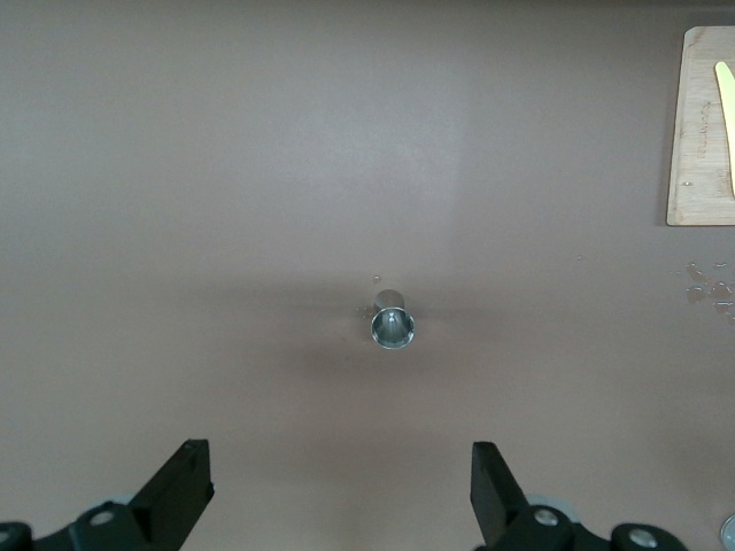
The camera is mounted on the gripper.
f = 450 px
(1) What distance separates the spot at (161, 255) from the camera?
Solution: 579mm, roughly.
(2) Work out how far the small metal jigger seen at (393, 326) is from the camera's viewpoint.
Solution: About 488mm.
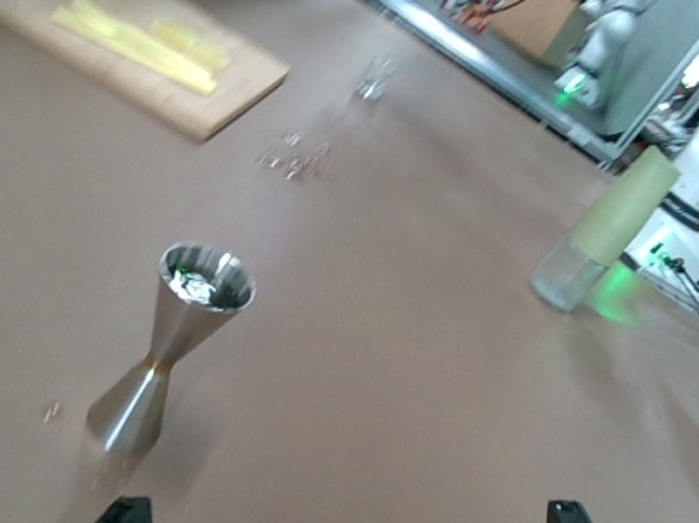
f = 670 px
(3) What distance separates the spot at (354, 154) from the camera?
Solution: 910mm, roughly.
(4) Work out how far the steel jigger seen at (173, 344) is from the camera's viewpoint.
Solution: About 338mm.
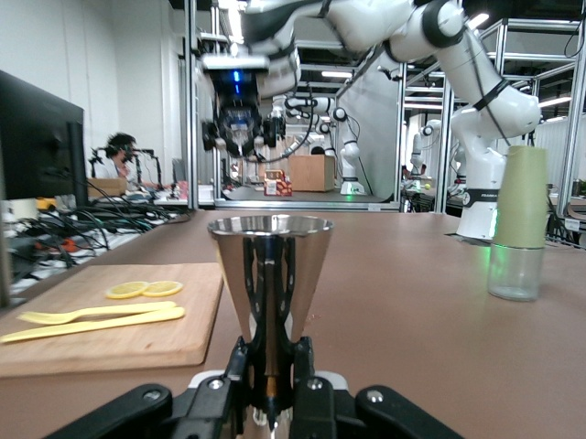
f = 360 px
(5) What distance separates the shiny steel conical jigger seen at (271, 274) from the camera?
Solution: 113mm, roughly.
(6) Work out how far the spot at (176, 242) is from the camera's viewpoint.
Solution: About 915mm.
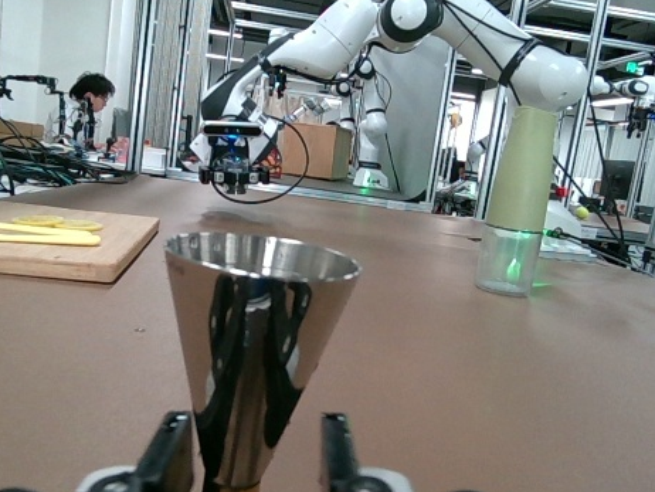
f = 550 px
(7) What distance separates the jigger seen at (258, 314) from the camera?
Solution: 108mm, roughly.
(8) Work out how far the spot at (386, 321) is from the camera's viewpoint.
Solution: About 505mm.
